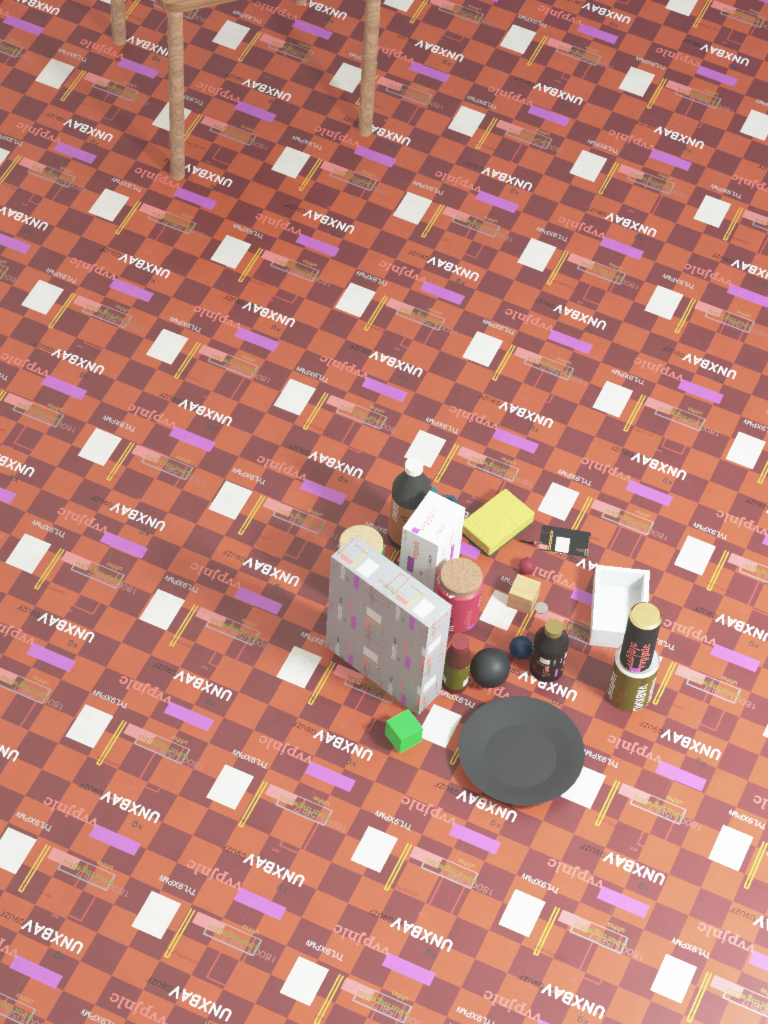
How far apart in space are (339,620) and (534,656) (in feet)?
1.08

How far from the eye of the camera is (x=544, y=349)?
4902mm

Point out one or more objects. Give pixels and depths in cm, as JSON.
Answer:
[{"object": "cube", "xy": [523, 594], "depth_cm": 452.8}, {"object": "jar", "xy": [461, 592], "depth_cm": 442.9}]

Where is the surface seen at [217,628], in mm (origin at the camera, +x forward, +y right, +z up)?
(4507, -280, -196)

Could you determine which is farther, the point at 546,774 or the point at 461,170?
the point at 461,170

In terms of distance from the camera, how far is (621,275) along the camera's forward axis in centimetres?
501.7

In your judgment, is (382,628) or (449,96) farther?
(449,96)

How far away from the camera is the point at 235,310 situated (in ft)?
16.14

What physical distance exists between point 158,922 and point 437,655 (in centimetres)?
61.6

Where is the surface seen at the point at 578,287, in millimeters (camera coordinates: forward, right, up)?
(4994, 362, 418)

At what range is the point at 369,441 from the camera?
187.26 inches

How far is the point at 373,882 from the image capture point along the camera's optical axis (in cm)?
424.0

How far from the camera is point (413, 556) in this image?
448.2cm

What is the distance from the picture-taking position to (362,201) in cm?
509.3

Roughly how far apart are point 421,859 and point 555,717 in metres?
0.34

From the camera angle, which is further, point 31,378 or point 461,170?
point 461,170

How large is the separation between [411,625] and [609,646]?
43.9cm

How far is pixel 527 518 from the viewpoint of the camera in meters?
4.64
